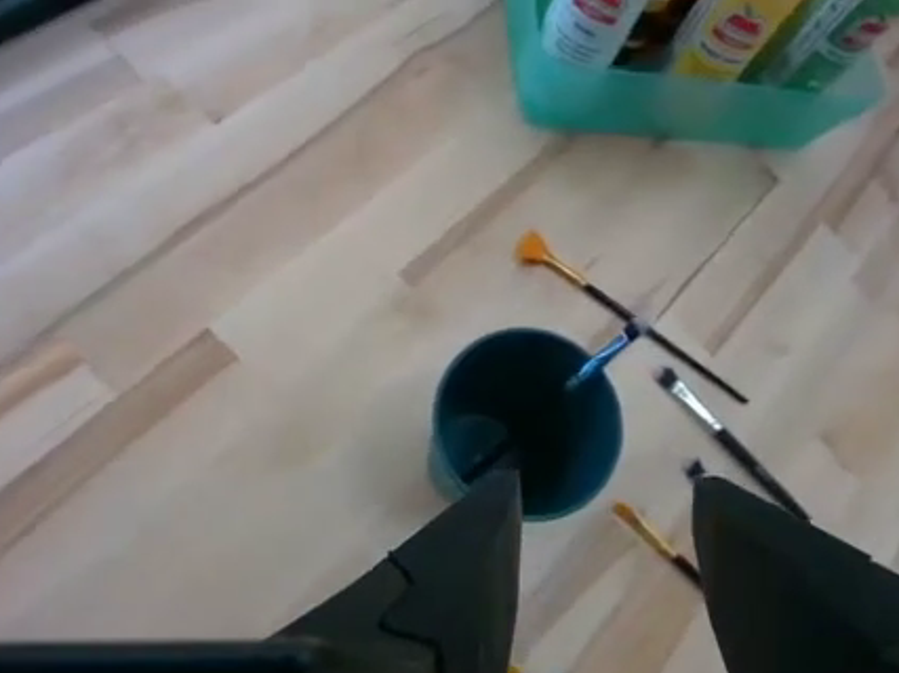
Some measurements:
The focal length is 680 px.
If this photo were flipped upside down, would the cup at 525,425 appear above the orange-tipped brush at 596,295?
Yes
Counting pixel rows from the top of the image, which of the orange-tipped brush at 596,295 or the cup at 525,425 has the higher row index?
The cup
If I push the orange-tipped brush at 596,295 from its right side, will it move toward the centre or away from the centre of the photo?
Toward the centre
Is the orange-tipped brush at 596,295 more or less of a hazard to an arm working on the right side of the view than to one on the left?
More
